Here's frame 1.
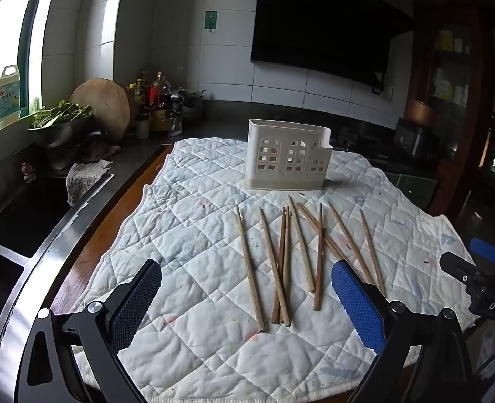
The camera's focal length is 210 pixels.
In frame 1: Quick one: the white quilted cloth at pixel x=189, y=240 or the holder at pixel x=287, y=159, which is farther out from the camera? The holder
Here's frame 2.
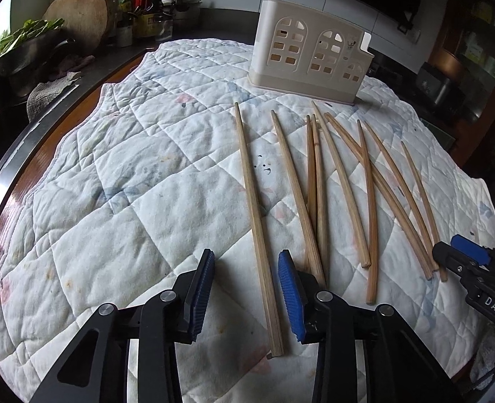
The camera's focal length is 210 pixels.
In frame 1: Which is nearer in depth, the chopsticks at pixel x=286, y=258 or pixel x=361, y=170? The chopsticks at pixel x=286, y=258
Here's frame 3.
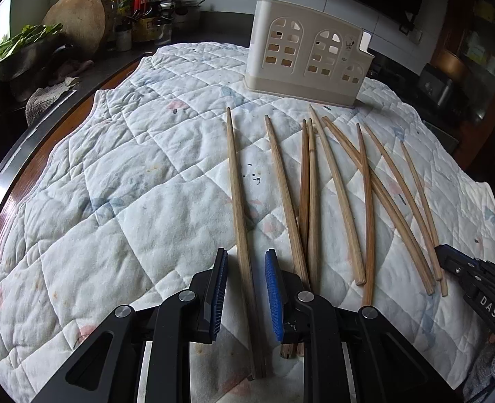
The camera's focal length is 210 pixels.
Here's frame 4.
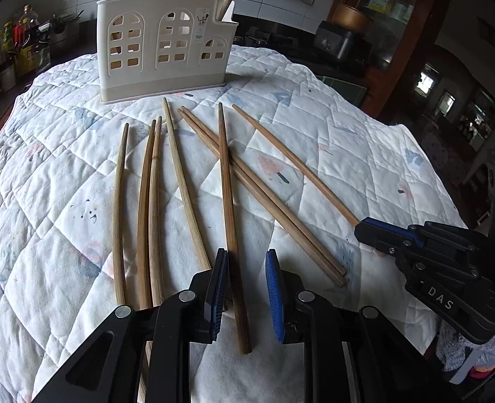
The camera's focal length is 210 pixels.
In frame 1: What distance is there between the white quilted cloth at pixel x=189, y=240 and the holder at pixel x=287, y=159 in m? Roughly 0.259 meters
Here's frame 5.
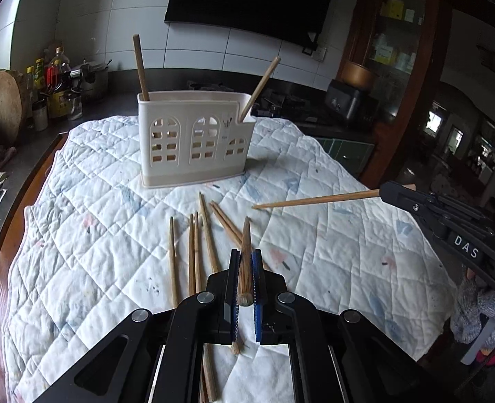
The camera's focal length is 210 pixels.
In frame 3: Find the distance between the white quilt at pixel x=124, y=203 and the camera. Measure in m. Roughly 0.138 meters
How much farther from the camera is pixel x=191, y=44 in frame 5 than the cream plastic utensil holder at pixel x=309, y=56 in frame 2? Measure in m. 0.618 meters
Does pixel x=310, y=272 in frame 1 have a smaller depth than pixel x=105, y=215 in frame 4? No
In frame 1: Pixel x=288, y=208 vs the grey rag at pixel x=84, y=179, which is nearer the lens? Pixel x=288, y=208
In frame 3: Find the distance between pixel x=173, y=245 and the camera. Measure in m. Roughly 0.126 meters
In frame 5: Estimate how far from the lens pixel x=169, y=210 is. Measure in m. Roughly 0.292 meters
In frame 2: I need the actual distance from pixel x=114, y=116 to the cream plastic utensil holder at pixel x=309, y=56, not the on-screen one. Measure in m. Roughly 0.271 meters
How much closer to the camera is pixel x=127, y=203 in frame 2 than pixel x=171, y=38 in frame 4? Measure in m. 0.051 meters
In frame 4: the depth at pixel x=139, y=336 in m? Roughly 0.058 meters
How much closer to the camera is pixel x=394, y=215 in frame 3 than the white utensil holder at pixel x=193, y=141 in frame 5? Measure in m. 0.141 meters
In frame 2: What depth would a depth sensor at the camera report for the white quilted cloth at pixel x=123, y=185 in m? Roughly 0.147 meters
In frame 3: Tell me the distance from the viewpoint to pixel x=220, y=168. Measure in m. Roughly 0.172 meters
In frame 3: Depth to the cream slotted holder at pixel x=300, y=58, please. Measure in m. Roughly 0.236 meters
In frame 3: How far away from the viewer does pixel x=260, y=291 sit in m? Roughly 0.116 meters
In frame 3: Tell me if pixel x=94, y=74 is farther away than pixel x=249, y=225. Yes
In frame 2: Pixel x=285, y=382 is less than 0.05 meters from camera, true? No
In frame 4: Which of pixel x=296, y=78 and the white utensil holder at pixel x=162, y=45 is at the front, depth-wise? The white utensil holder at pixel x=162, y=45
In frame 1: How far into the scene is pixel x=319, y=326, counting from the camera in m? Roughly 0.206 meters
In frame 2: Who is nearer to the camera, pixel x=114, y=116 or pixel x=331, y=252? Pixel x=331, y=252
